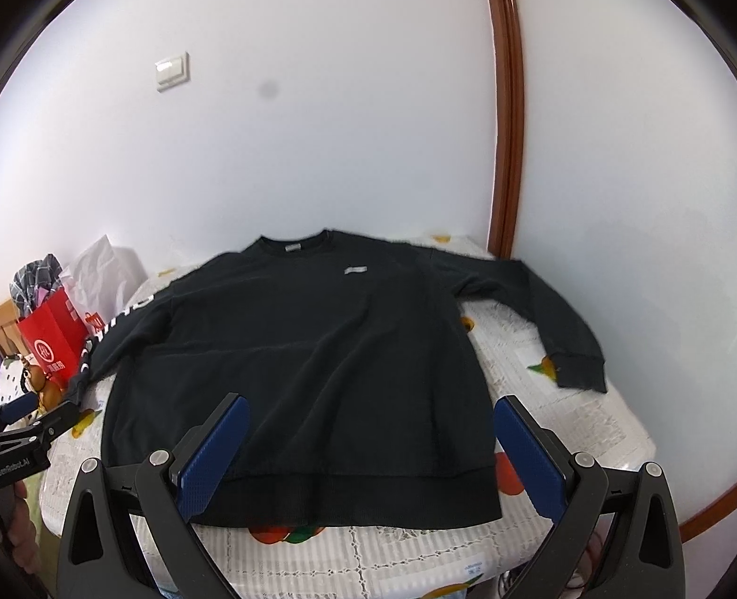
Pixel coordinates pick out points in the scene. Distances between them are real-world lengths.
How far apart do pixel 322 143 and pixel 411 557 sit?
0.705m

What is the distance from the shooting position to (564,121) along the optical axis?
419mm

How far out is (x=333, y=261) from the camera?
587mm

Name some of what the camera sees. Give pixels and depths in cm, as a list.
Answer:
- table (578,445): 23.2 cm
- sweatshirt (299,369): 33.6 cm

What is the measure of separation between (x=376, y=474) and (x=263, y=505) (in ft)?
0.358

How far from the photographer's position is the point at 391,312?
438mm

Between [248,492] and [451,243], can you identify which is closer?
[248,492]

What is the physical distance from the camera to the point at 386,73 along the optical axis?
1.646 ft

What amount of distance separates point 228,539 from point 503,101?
36.23 inches

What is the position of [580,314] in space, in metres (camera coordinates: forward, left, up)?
(0.491, -0.444, -0.025)

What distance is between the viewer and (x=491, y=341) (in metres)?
0.388

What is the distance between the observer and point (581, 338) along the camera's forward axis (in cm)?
35.2

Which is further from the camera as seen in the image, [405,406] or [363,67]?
[363,67]

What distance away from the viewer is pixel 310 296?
1.575 ft

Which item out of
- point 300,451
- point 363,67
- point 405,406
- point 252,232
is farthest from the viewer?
point 252,232

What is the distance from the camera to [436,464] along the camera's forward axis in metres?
0.236

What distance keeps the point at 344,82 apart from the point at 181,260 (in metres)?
0.586

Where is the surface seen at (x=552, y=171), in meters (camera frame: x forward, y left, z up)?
(0.509, -0.406, 0.289)
